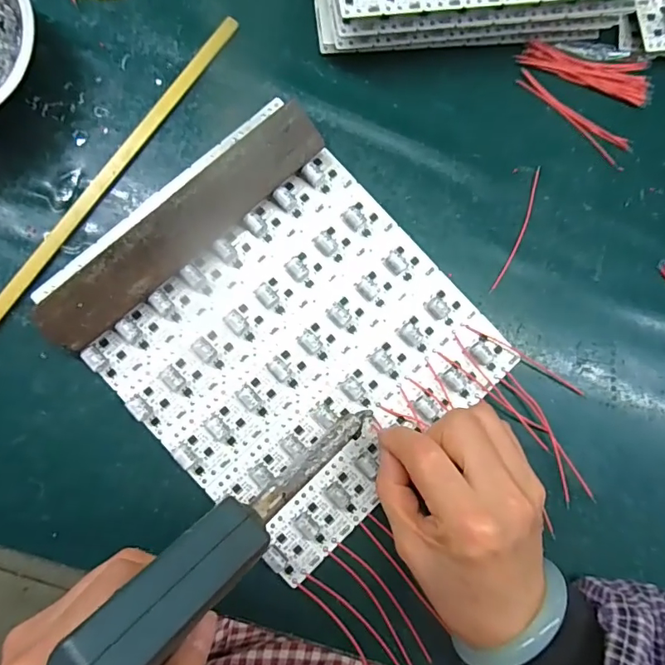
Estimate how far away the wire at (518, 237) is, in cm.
32.3
